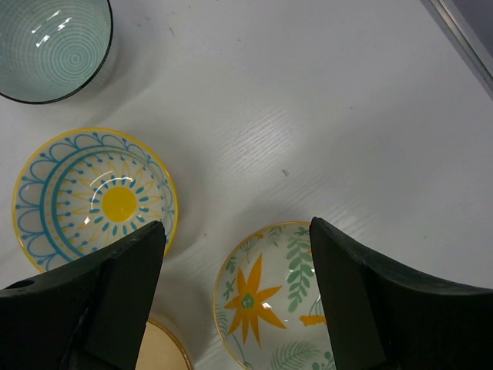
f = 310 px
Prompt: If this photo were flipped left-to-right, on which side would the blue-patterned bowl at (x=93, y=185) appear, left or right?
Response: right

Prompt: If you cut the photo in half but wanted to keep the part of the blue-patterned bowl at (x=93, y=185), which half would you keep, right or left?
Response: left

